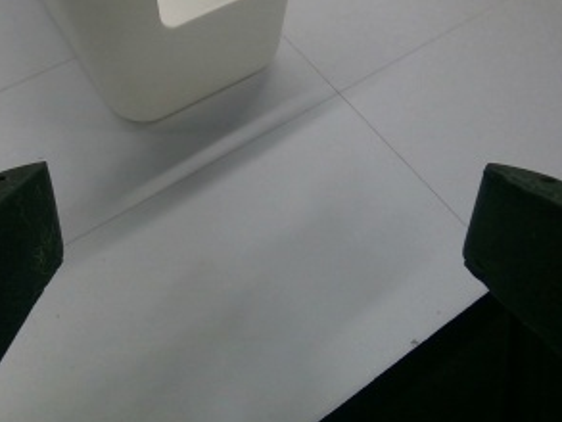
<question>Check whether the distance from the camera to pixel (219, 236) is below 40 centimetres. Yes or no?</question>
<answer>yes</answer>
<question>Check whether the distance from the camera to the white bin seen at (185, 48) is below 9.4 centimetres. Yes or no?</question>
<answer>no</answer>
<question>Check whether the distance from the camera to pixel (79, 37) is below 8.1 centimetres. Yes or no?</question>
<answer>no</answer>
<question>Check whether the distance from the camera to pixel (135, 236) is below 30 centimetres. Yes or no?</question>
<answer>yes</answer>
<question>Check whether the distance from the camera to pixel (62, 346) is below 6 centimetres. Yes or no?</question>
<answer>no</answer>
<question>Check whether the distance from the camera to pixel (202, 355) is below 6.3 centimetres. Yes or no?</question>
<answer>no</answer>
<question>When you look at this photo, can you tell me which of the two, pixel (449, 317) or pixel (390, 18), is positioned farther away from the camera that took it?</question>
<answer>pixel (390, 18)</answer>
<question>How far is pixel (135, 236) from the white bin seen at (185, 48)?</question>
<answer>7.7 centimetres</answer>
